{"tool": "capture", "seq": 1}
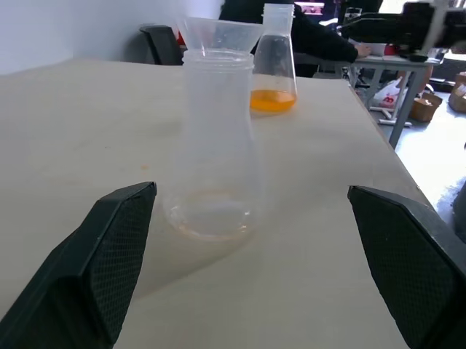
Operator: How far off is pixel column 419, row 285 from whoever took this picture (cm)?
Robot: about 6.5 centimeters
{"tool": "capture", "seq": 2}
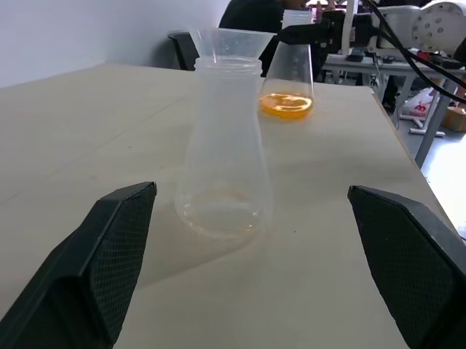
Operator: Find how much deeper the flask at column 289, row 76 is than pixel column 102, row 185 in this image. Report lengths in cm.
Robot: about 13.4 centimeters
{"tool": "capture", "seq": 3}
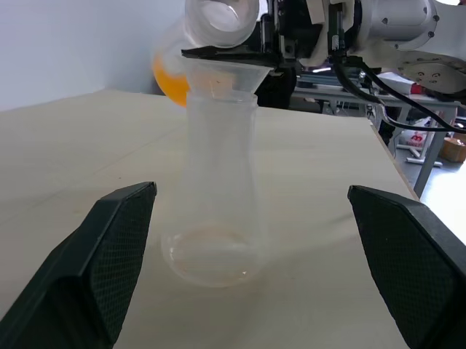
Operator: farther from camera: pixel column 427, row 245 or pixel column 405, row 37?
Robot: pixel column 405, row 37
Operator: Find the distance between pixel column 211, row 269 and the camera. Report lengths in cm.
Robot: about 21.3 centimeters
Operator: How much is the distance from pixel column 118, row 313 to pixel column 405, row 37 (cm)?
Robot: about 27.2 centimeters
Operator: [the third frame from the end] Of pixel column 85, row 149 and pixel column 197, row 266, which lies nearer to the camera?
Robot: pixel column 197, row 266
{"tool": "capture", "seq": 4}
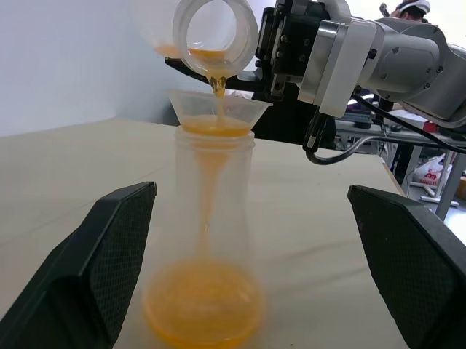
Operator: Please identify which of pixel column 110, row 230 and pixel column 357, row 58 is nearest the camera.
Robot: pixel column 110, row 230
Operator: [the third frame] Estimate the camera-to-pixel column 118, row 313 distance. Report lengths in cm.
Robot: about 6.9 centimeters
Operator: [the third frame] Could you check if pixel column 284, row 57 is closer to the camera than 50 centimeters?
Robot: yes
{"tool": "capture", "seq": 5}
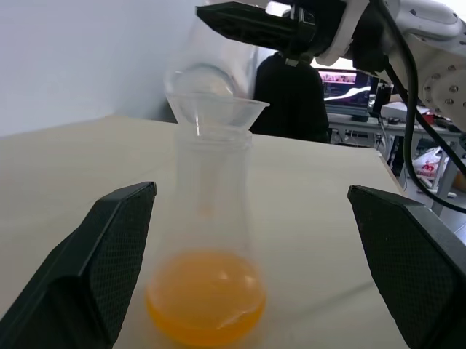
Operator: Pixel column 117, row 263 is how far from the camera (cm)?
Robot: about 6.8 centimeters
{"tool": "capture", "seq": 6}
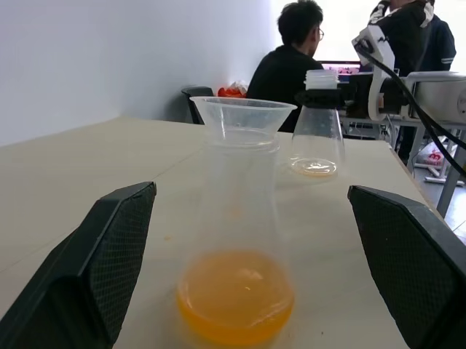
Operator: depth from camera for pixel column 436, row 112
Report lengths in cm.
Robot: about 30.1 centimeters
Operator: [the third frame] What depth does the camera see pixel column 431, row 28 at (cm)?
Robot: about 22.6 centimeters
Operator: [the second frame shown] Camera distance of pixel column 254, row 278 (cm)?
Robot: about 18.7 centimeters
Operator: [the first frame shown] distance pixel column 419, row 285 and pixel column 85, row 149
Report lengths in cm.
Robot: about 35.6 centimeters
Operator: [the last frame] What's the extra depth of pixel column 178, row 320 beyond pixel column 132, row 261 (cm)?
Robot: about 11.3 centimeters
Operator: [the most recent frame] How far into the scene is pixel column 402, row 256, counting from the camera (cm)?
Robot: about 6.9 centimeters
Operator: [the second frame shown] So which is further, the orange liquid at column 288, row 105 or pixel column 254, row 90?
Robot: the orange liquid at column 288, row 105
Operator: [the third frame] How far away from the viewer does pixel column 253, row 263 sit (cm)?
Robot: about 22.2 centimeters
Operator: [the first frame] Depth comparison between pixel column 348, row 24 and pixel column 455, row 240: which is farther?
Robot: pixel column 348, row 24
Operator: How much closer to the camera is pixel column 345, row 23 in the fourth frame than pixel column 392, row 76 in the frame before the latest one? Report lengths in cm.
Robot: 5.3 centimeters
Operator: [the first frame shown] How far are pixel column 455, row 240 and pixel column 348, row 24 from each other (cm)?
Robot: about 34.4 centimeters
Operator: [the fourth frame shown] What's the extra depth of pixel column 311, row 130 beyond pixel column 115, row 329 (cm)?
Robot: about 13.3 centimeters
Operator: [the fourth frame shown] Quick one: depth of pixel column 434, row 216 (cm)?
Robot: about 7.0 centimeters
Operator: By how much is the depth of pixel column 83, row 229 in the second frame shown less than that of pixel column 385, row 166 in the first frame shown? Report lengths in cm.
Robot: 26.6 centimeters
